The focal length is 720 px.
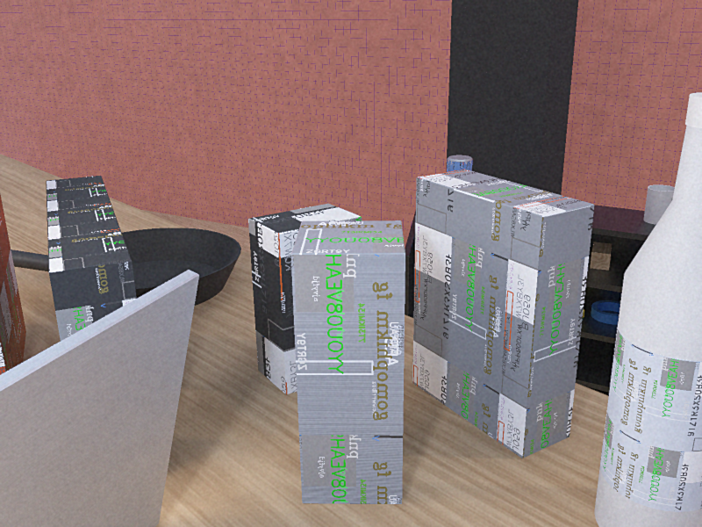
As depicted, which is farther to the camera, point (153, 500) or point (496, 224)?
point (496, 224)

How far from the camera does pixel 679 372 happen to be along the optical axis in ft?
1.42

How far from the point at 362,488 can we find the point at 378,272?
0.17 metres

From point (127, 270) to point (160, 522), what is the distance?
185mm

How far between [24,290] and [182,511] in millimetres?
540

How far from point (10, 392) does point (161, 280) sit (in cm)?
67.2

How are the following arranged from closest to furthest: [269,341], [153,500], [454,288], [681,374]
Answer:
[681,374] → [153,500] → [454,288] → [269,341]

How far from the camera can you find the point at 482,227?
1.881 ft

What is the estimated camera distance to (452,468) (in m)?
0.58

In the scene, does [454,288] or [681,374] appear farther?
[454,288]

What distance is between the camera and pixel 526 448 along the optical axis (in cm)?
58.7

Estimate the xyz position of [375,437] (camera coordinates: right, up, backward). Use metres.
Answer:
(0.017, -0.126, -0.517)

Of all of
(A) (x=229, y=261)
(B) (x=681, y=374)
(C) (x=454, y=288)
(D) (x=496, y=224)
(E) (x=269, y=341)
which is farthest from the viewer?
(A) (x=229, y=261)

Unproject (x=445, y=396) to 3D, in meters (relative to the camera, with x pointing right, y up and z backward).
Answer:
(0.087, -0.123, -0.663)

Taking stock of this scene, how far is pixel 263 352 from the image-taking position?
2.338 feet

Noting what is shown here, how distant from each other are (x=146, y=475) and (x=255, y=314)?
0.872 ft

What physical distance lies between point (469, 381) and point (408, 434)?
0.232ft

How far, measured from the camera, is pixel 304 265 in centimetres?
47.3

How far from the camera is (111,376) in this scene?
374 millimetres

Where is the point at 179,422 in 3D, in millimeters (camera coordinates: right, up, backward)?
(-155, -144, -646)

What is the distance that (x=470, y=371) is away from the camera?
0.62 meters

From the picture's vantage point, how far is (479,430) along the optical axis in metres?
0.63
